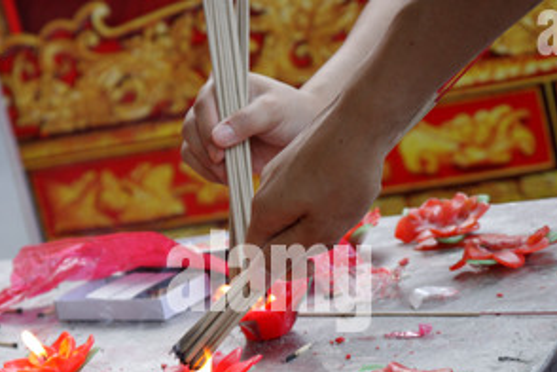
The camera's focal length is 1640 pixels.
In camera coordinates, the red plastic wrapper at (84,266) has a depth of 146 cm.
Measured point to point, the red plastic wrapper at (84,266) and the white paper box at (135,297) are 13 cm apart.
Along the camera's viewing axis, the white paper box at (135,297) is 135 cm out.
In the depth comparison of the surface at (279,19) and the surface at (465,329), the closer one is the surface at (465,329).
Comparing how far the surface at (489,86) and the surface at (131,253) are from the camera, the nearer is the surface at (131,253).
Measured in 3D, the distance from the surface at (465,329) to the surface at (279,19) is 105 cm.
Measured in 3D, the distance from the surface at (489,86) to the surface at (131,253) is 81 cm.
